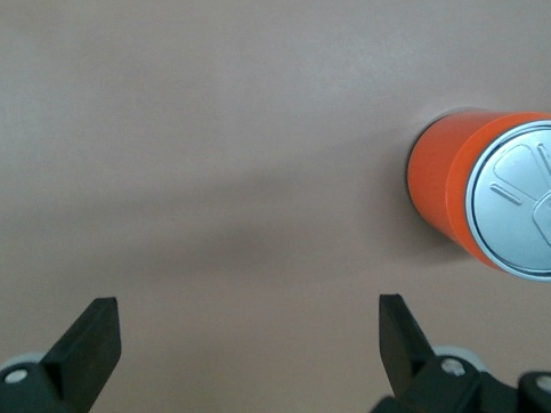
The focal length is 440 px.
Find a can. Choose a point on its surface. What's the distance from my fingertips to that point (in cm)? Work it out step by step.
Where the fingertips would meet: pixel (249, 301), depth ≈ 16.4 cm
Can: pixel (528, 189), depth ≈ 44.3 cm
Ahead = object depth − fingertip depth = 44.3 − 16.4 = 27.9 cm
Right of the fingertips ≈ 26.3 cm
Down from the fingertips ≈ -1.0 cm
Distance = √(ahead² + right² + down²) = √(27.9² + 26.3² + (-1.0)²) = 38.4 cm
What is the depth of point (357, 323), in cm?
65.6
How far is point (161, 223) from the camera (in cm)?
65.8
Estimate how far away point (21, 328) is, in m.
0.677
